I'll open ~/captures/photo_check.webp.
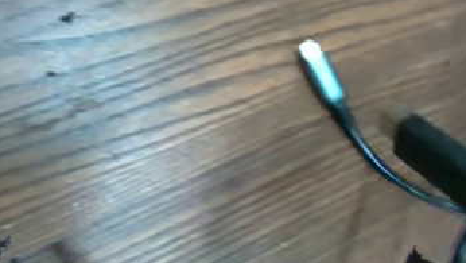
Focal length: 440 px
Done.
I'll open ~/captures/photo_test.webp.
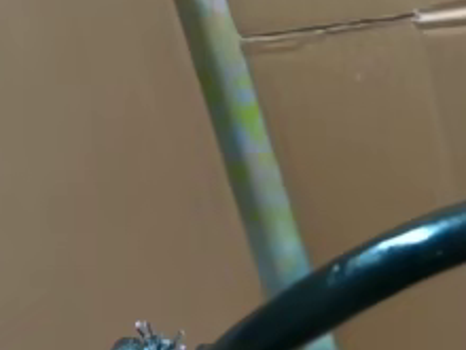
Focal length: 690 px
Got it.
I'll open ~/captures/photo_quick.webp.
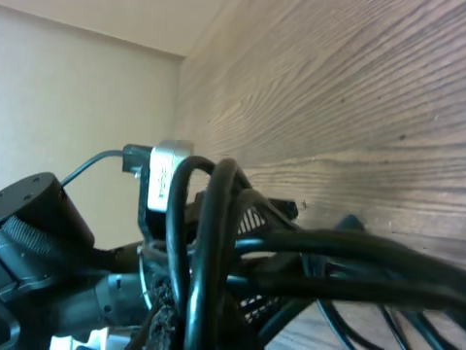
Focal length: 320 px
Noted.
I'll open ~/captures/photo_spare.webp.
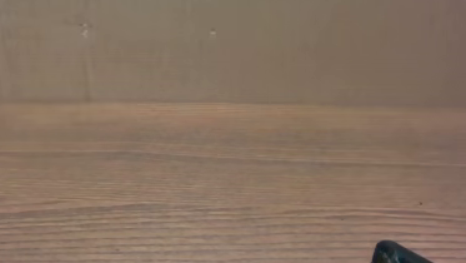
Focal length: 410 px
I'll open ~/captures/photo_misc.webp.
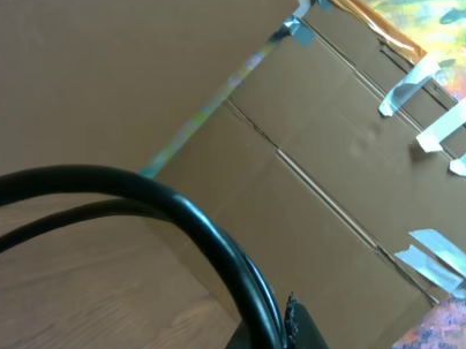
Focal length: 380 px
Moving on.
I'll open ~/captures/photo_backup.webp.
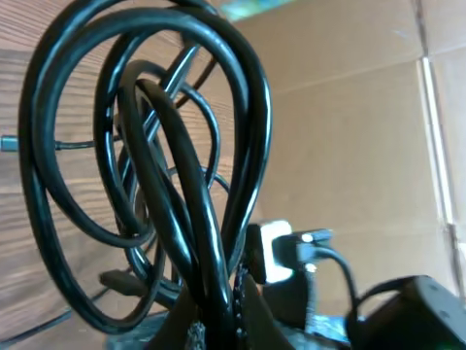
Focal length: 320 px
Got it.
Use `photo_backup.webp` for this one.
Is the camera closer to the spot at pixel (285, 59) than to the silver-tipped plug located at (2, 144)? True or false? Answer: false
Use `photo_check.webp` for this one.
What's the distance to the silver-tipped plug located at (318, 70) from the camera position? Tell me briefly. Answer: Depth: 206 mm.
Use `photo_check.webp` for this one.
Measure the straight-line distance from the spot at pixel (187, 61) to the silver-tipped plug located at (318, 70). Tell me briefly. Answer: 63 mm
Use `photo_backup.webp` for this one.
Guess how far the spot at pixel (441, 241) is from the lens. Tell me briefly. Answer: Around 720 mm.
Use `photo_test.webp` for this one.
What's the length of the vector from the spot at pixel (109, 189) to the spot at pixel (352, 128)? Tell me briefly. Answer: About 263 mm.
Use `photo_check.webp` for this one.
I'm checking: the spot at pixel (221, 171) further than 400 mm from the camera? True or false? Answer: false
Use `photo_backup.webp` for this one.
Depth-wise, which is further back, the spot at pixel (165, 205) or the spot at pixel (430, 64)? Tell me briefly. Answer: That would be the spot at pixel (430, 64).
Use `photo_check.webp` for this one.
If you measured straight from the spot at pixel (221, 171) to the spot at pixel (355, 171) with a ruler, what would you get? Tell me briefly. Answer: 68 mm
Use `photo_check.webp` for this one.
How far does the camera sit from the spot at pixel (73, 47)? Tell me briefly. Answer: It's roughly 161 mm from the lens.
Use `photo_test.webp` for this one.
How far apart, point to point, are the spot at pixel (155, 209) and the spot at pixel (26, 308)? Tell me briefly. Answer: Looks like 167 mm.
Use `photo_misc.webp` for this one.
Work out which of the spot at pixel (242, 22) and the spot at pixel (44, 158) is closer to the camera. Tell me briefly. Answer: That's the spot at pixel (44, 158).
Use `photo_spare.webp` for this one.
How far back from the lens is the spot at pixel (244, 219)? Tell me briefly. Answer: Estimated at 393 mm.
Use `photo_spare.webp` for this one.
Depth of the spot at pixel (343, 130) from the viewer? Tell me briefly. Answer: Depth: 564 mm.
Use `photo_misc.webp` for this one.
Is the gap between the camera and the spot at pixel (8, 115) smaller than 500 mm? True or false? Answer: false
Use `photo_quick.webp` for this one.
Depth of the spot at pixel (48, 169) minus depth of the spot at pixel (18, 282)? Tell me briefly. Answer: It's 642 mm farther away.
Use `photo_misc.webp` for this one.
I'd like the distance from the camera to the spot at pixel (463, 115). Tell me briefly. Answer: I'd estimate 916 mm.
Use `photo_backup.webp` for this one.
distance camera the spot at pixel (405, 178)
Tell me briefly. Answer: Maybe 731 mm.
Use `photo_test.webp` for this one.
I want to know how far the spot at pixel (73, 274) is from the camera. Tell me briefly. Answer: Looks like 627 mm.
